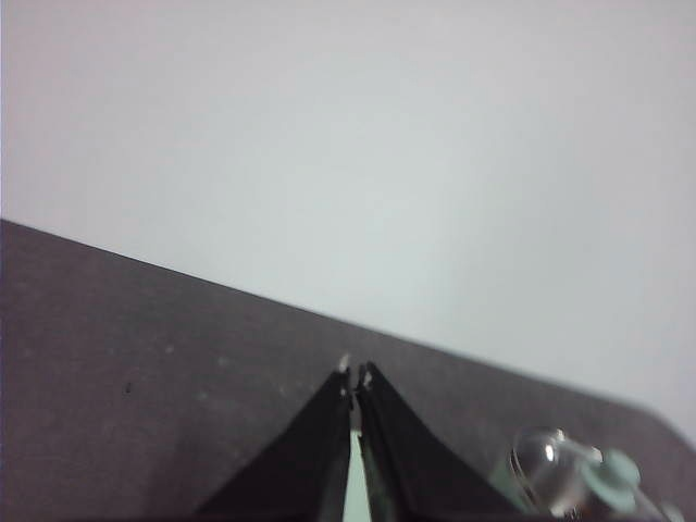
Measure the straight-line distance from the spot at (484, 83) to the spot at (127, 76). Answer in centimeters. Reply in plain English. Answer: Roughly 48.9 centimetres in a straight line.
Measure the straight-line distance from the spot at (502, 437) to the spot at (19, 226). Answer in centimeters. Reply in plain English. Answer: Roughly 75.0 centimetres in a straight line.
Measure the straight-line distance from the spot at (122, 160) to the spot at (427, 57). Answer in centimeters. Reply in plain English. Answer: Roughly 44.7 centimetres in a straight line.
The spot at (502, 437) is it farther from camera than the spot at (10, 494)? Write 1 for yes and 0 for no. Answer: 1
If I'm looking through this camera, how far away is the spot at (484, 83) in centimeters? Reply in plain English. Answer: Roughly 72.4 centimetres.
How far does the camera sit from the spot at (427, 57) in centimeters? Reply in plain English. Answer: 69.5 centimetres or so.
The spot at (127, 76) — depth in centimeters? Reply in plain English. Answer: Depth: 64.0 centimetres.
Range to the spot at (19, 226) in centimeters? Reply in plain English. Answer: Roughly 68.9 centimetres from the viewpoint.
